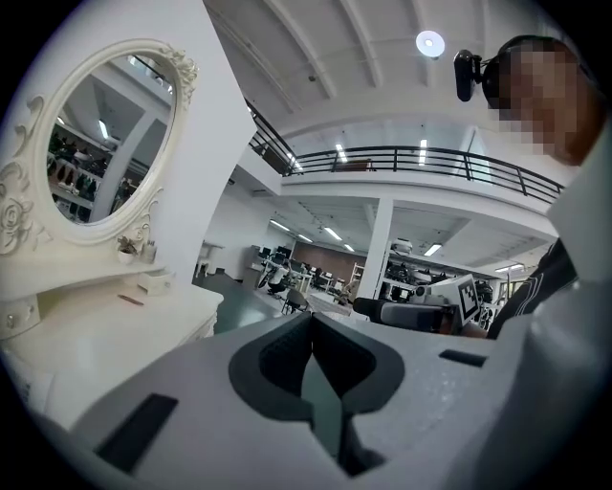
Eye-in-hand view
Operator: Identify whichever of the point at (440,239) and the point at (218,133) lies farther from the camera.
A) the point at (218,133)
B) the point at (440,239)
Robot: B) the point at (440,239)
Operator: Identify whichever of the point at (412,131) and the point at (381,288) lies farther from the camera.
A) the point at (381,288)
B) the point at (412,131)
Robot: B) the point at (412,131)
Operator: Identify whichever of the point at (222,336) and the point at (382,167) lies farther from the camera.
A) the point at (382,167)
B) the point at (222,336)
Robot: A) the point at (382,167)
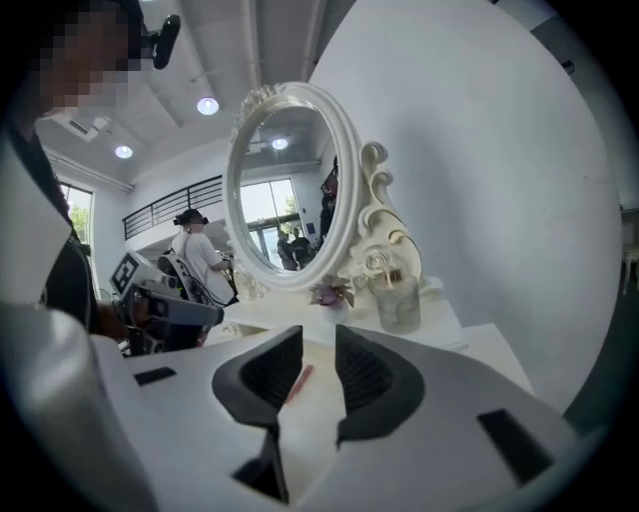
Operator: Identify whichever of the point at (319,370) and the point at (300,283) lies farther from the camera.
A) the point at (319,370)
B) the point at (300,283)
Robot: B) the point at (300,283)
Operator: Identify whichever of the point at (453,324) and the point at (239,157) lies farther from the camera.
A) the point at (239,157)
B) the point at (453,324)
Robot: A) the point at (239,157)
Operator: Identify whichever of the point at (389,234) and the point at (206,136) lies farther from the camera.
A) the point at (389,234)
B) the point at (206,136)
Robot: B) the point at (206,136)
